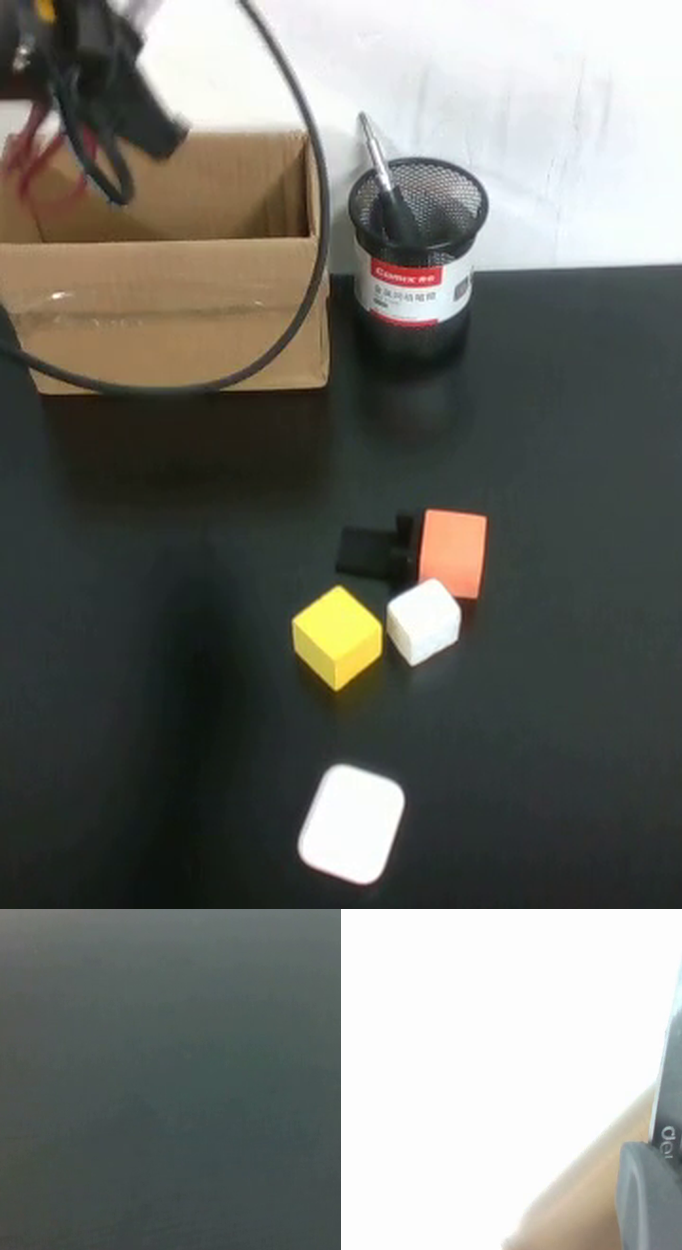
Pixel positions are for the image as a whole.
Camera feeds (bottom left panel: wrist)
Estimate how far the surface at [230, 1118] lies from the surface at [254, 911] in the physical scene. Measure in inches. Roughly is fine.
approx 9 inches
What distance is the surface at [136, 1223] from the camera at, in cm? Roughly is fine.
That's 30 centimetres.
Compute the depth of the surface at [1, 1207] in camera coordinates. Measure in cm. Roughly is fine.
Approximately 31 centimetres.
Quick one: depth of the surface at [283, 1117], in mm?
Roughly 338 millimetres from the viewpoint.
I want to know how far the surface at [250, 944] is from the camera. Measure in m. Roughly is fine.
Roughly 0.47 metres from the viewpoint.
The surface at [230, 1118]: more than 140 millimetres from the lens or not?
Yes
